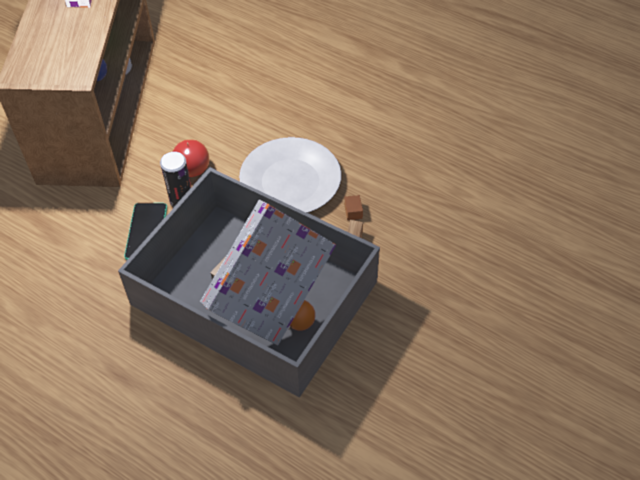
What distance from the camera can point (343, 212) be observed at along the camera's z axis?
1.857 meters

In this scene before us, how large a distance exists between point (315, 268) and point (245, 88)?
66.1 centimetres

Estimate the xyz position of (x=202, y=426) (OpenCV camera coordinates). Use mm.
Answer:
(-214, 339, 1568)

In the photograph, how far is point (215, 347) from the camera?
1.644 meters

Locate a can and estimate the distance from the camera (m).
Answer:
[175,176], 1.773 m

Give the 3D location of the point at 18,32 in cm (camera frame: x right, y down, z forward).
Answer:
(-62.1, -42.7, 177.5)

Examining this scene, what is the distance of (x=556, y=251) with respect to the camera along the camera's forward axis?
5.871ft

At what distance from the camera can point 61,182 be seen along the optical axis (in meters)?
1.902

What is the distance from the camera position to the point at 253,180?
1899 mm

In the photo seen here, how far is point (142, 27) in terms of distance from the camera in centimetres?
213.5

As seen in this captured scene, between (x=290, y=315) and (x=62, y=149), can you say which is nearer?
(x=290, y=315)

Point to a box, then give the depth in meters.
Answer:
(267, 273), 1.571 meters

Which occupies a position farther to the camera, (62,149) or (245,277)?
(62,149)

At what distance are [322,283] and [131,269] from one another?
1.245ft

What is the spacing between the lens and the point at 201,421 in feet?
5.165

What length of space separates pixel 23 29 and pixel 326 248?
2.590ft

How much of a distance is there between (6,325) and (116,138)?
1.671 feet

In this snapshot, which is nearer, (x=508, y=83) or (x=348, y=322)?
(x=348, y=322)

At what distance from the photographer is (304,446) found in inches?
60.76
